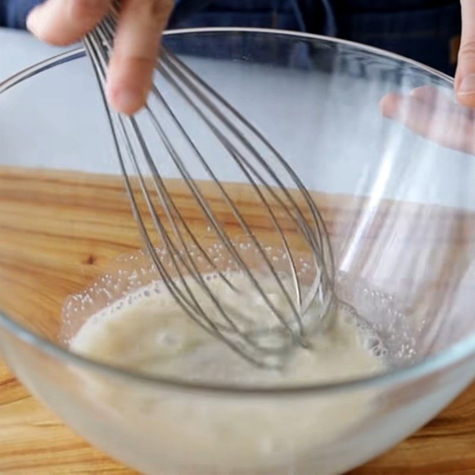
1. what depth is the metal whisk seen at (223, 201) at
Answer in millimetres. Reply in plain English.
Estimated at 669 mm.
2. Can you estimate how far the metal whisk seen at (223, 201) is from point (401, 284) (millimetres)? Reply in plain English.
I get 98 mm.
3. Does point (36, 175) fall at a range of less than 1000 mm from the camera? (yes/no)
yes
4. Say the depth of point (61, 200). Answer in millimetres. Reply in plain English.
Somewhere near 636 mm.
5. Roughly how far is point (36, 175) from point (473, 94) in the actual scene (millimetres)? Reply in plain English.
It comes to 202 mm.
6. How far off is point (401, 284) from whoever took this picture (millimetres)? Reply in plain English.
It's 639 mm away.
